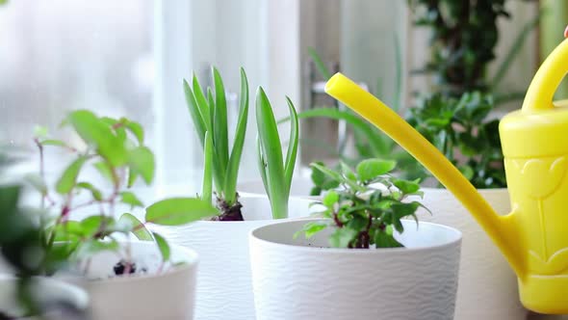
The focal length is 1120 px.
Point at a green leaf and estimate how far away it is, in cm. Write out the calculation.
Location: (237, 143)
Edges: (229, 204), (244, 70)
Span in pixels = √((244 − 229)² + (204 − 70)²) = 135 px
Physical span ≈ 11.2 cm
Distance from the camera = focal length × physical span ÷ span in pixels = 1120 × 11.2 ÷ 135 = 92.9 cm
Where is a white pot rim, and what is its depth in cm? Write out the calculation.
Location: (354, 251)
Edges: (250, 239), (460, 241)
Span in pixels = √((460 − 250)² + (241 − 239)²) = 210 px
Physical span ≈ 15.1 cm
Distance from the camera = focal length × physical span ÷ span in pixels = 1120 × 15.1 ÷ 210 = 80.5 cm
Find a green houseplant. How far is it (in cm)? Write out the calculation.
Location: (218, 141)
Edges: (212, 69), (229, 220)
Span in pixels = √((229 − 212)² + (220 − 69)²) = 152 px
Physical span ≈ 12.6 cm
Distance from the camera = focal length × physical span ÷ span in pixels = 1120 × 12.6 ÷ 152 = 92.8 cm
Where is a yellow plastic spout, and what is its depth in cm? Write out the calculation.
Location: (429, 162)
Edges: (337, 73), (522, 260)
Span in pixels = √((522 − 337)² + (260 − 73)²) = 263 px
Physical span ≈ 19.5 cm
Distance from the camera = focal length × physical span ÷ span in pixels = 1120 × 19.5 ÷ 263 = 83.0 cm
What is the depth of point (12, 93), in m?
1.260
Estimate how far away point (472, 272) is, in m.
0.947
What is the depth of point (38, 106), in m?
1.308
